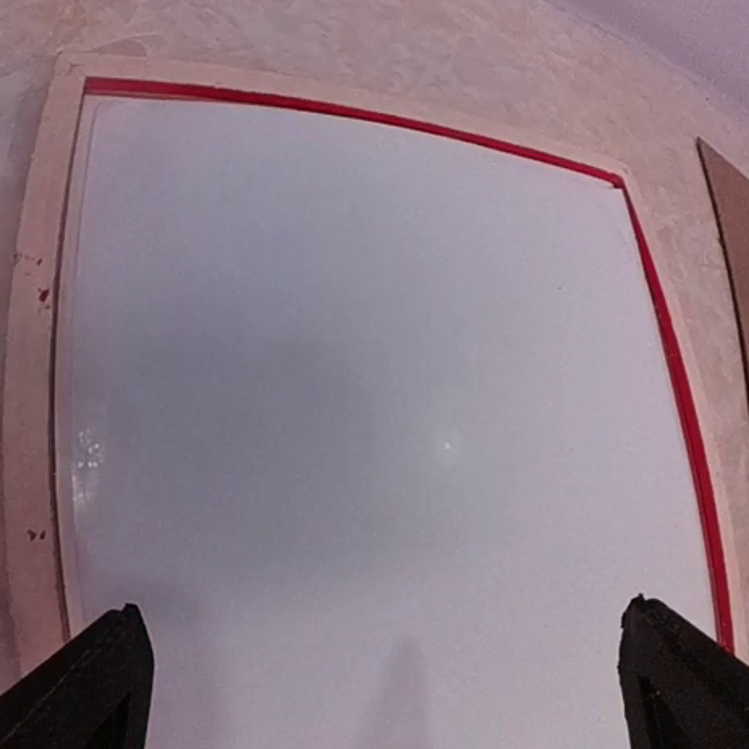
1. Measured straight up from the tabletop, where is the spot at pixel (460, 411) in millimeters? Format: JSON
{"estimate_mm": 0}
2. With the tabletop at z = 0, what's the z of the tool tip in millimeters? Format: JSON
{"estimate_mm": 99}
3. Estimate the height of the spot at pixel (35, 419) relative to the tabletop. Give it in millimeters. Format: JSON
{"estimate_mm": 17}
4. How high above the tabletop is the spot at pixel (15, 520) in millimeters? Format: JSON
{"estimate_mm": 18}
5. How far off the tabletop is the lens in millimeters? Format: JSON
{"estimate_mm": 195}
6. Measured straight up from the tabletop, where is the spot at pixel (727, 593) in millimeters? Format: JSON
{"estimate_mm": 15}
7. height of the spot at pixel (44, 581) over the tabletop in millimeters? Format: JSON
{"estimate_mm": 17}
